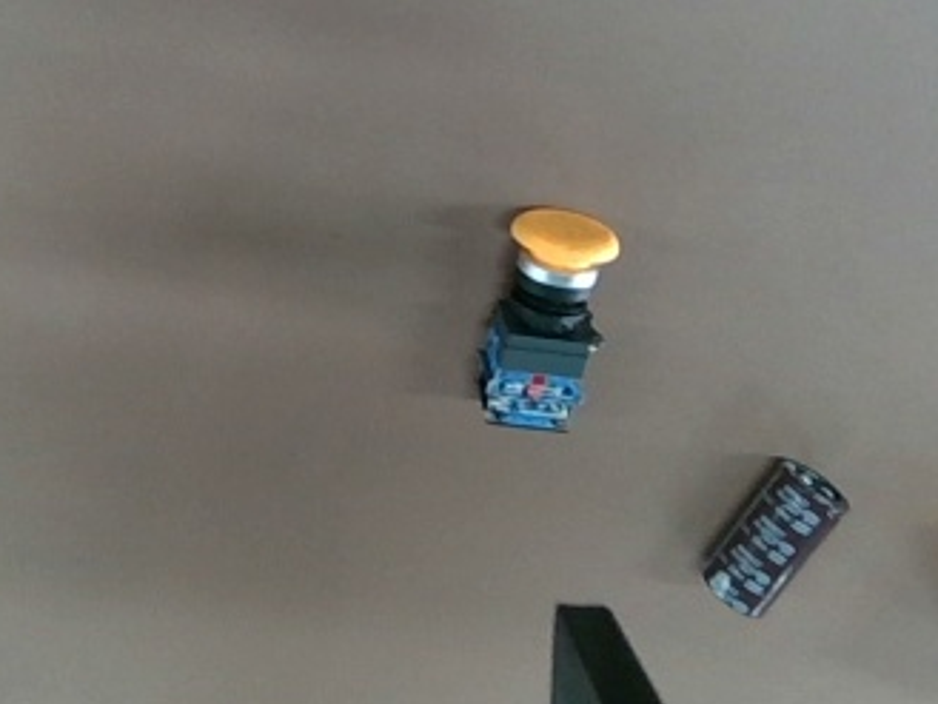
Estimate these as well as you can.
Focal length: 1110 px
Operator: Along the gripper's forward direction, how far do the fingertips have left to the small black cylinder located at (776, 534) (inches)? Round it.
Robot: 10 inches
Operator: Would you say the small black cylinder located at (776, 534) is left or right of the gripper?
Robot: Right
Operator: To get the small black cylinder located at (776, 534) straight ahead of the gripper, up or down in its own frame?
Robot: Down
